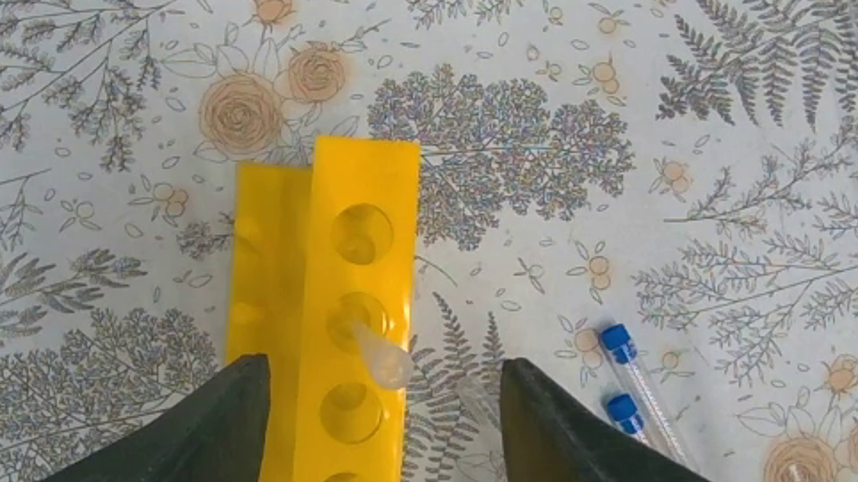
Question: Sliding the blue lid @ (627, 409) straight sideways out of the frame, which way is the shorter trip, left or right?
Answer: right

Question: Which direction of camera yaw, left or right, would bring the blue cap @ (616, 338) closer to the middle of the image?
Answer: right

